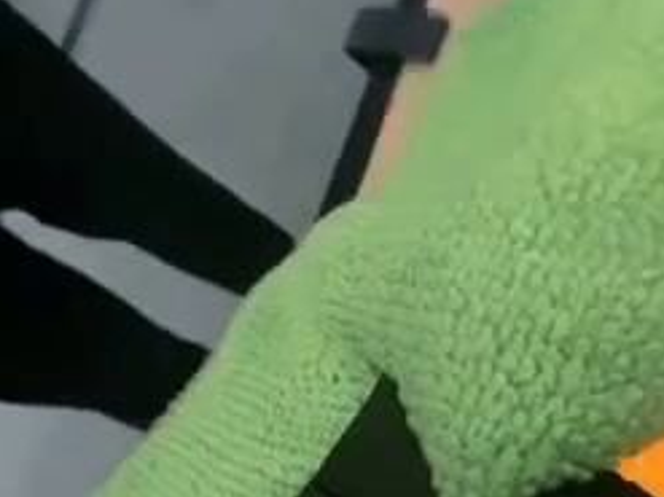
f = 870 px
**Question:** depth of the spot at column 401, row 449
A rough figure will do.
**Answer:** 8 cm

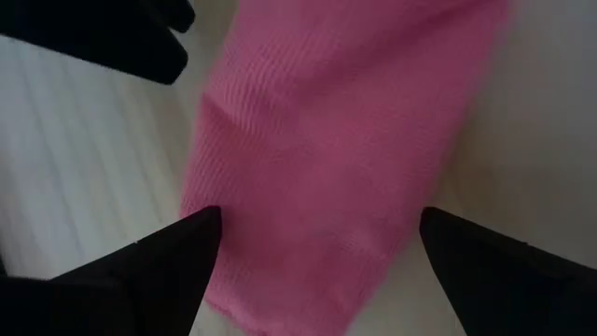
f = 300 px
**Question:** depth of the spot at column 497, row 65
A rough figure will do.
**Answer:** 11 cm

